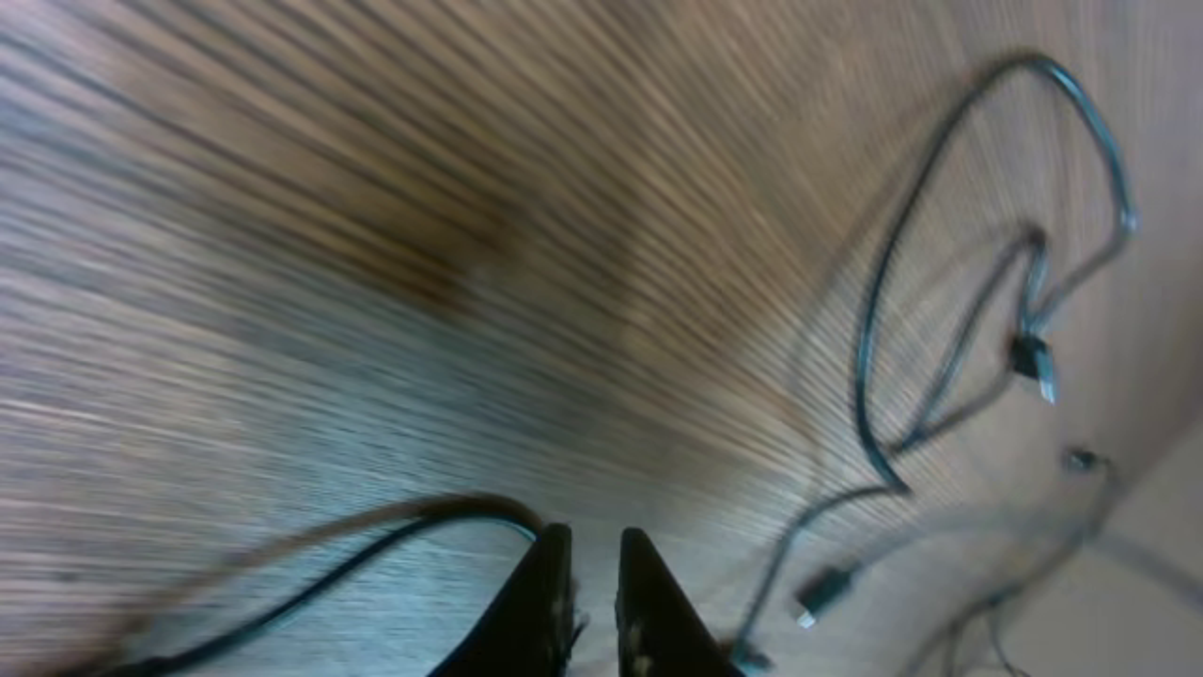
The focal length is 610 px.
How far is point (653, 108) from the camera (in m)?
0.103
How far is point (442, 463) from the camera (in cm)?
11.7
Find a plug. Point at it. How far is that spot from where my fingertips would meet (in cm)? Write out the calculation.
Where the fingertips would meet: pixel (596, 556), depth ≈ 9.5 cm
Plug: pixel (829, 585), depth ≈ 28.0 cm
Forward = object depth - fingertip depth = 28.0 - 9.5 = 18.5 cm
Right of the fingertips ≈ 10.6 cm
Down from the fingertips ≈ 8.0 cm
Distance = √(forward² + right² + down²) = √(18.5² + 10.6² + 8.0²) = 22.8 cm
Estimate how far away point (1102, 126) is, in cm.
19.9
